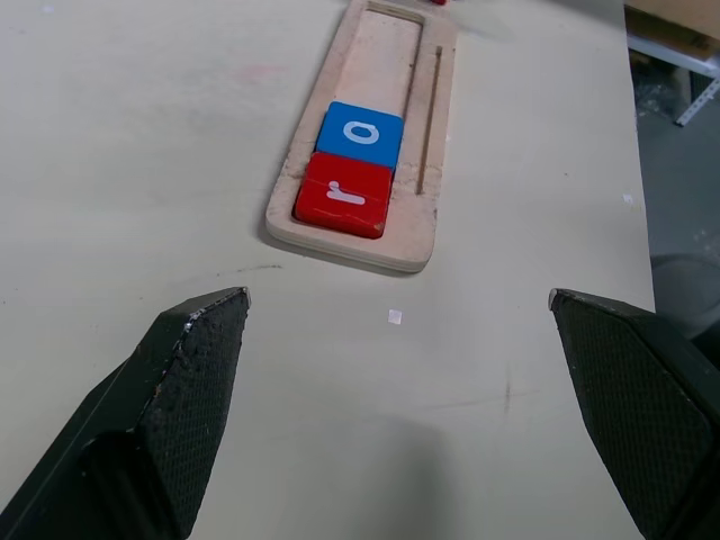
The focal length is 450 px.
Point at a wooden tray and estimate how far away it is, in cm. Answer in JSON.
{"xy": [390, 55], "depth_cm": 22.9}
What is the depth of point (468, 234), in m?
0.178
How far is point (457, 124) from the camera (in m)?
0.213
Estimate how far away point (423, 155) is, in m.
0.192
